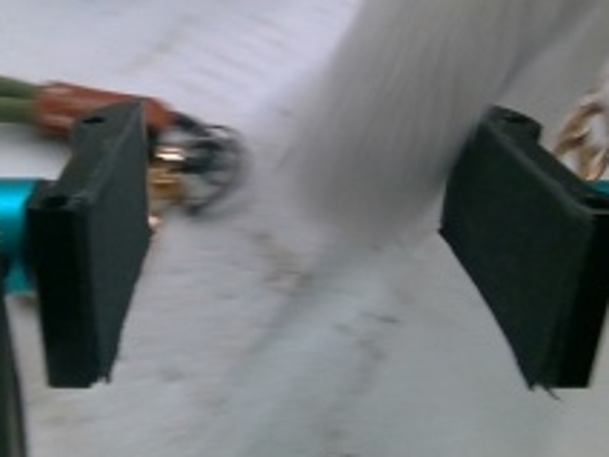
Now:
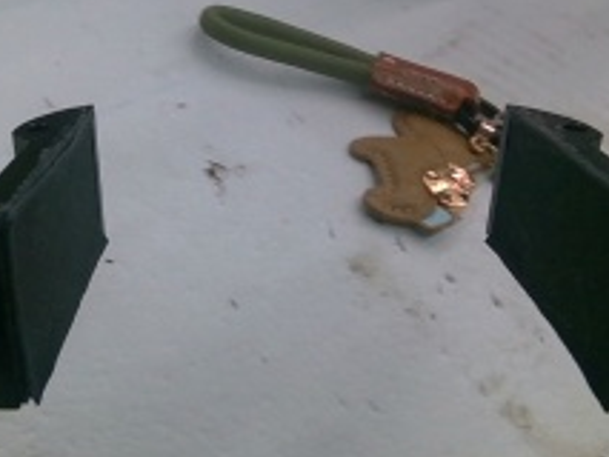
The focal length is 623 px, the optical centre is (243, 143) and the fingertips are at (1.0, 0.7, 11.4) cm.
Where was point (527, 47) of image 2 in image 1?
[251, 37]
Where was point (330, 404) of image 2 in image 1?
out of view
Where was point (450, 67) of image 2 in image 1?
[152, 79]
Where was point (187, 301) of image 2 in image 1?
out of view
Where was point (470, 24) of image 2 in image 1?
[187, 20]
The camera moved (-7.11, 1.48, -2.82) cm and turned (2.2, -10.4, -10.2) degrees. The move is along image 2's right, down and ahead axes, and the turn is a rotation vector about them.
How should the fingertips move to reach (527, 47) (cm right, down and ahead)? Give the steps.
In image 1: (251, 37)
Lens distortion: small
With the camera's turn undone = (251, 37) rotated by (-2.2, 10.4, 10.2) degrees = (382, 73)
Shift in x = 382 - 527 = -145 px
Pixels from centre = 382 - 243 = 139 px
Depth = (focal length * move right - pixels from centre * move ahead) / shift = (623 * (-7.11) - 139 * (-2.82)) / (-145) = (-4429.53 - (-391.98)) / (-145) = -4037.55 / (-145) = 27.8 cm
Right of the camera = (x - centre x) * depth / focal length = (527 - 243) * 27.8 / 623 = 12.7 cm
Down from the camera = (y - centre y) * depth / focal length = (47 - 143) * 27.8 / 623 = -4.3 cm
From the fingertips = (right, down, depth) - fingertips = (12.7, -4.3, 27.8) - (1.0, 0.7, 11.4) = (11.7, -5.0, 16.4) cm
Between the fingers? no
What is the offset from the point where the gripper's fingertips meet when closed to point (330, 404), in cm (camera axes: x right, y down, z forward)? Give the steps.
In image 1: out of view, so can't triangulate
Estimated depth ~ 14.4 cm
Right of the camera = (x - centre x) * depth / focal length = (330 - 243) * 14.4 / 623 = 2.0 cm
Down from the camera = (y - centre y) * depth / focal length = (404 - 143) * 14.4 / 623 = 6.0 cm
From the fingertips = (right, down, depth) - fingertips = (2.0, 6.0, 14.4) - (1.0, 0.7, 11.4) = (1.0, 5.3, 3.0) cm
Between the fingers? no
